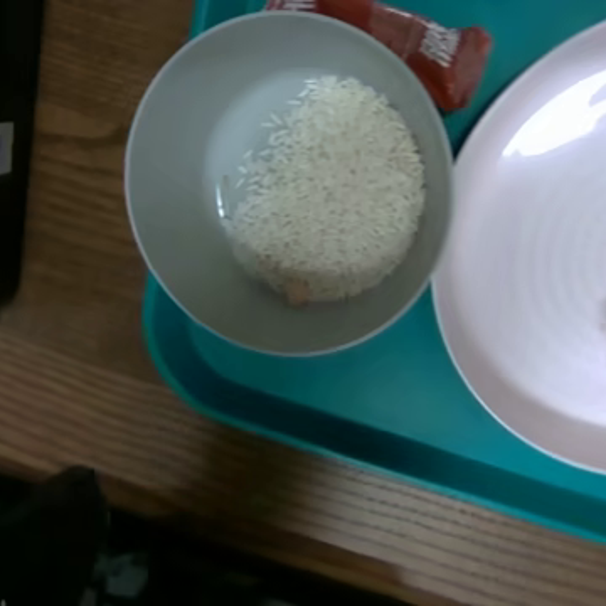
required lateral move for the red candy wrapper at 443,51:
right
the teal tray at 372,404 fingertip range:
0.169 metres
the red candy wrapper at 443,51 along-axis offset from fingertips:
0.153 metres
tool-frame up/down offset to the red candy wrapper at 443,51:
up: 0.067 metres
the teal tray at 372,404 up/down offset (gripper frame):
down: 0.087 metres
